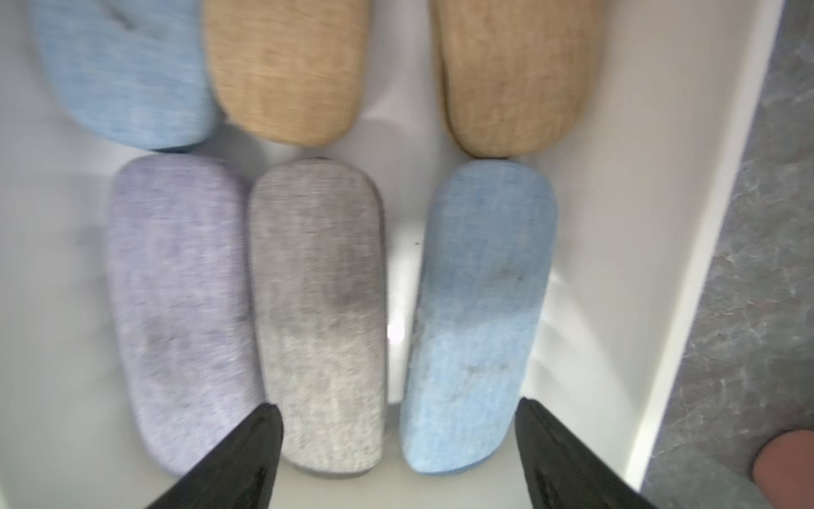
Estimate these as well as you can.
**Question:** image from the wrist: is it up or down to get on the woven grey case at (315, 207)
Format: JSON
**Answer:** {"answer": "up"}

**Question:** Does reaching the woven grey case at (315, 207) mean moving the hand left or right? Format: JSON
**Answer:** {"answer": "left"}

**Question:** Which side of the fingers is the blue case at (493, 214) on, and how far over? Report lengths in metres. A rough figure will do. Format: JSON Use signs: + is right.
**Answer:** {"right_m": 0.04}

**Question:** If the gripper moves 0.02 meters in the direction it points, is it still short of the woven grey case at (315, 207), or not? Format: JSON
**Answer:** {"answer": true}

